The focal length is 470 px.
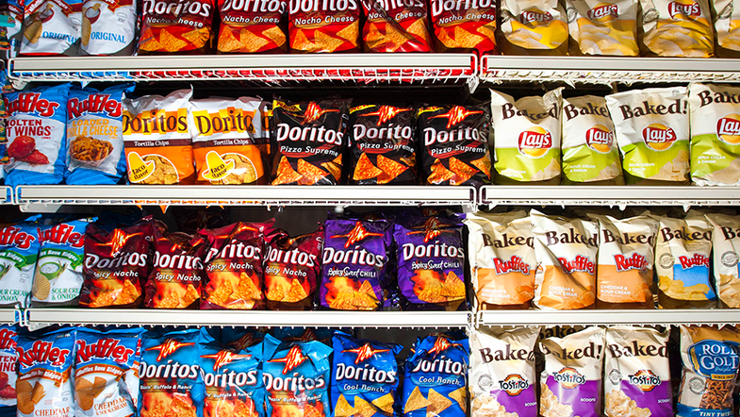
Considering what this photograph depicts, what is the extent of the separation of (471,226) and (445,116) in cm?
43

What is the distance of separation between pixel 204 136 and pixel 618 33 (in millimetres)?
1577

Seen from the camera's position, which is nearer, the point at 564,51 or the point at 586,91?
the point at 564,51

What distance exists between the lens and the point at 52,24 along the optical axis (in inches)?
68.5

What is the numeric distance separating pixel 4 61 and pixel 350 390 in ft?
5.87

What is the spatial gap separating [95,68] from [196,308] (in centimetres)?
96

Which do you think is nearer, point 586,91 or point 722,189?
point 722,189

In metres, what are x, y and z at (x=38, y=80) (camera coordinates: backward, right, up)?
(-1.91, -1.33, 0.52)

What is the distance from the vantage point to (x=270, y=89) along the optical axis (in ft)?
6.91

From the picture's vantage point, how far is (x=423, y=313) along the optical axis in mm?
1741

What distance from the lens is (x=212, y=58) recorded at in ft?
5.45

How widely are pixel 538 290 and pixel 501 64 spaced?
2.73 ft

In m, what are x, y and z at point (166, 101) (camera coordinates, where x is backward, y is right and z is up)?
(-1.77, -0.76, 0.41)

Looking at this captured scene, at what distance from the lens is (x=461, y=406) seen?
1850 mm

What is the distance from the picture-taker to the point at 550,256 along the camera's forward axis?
1740 mm

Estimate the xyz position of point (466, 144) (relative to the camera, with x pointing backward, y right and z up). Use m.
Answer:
(-1.70, 0.36, 0.24)

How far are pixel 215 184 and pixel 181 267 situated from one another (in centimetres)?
34

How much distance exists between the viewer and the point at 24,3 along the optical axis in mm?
1775

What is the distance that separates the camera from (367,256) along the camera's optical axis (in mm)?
1790

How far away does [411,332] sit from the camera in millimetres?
2334
